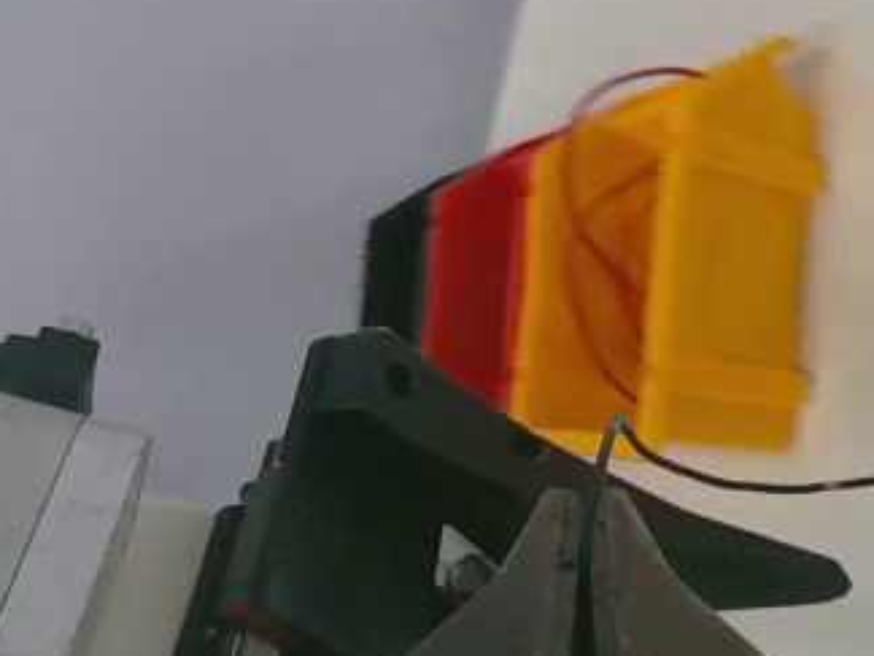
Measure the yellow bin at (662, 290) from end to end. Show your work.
True span: about 14.2 cm
Edges: (654, 444), (683, 81)
Span in pixels = sqrt((683 - 654)^2 + (444 - 81)^2) = 364 px
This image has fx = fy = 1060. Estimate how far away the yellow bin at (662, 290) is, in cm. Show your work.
Depth = focal length * true span / span in pixels = 1060 * 14.2 / 364 = 41.4 cm
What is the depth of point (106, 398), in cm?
75.3
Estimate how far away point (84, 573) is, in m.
0.139
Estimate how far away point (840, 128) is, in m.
0.437
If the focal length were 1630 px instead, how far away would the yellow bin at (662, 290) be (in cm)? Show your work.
Depth = focal length * true span / span in pixels = 1630 * 14.2 / 364 = 63.6 cm
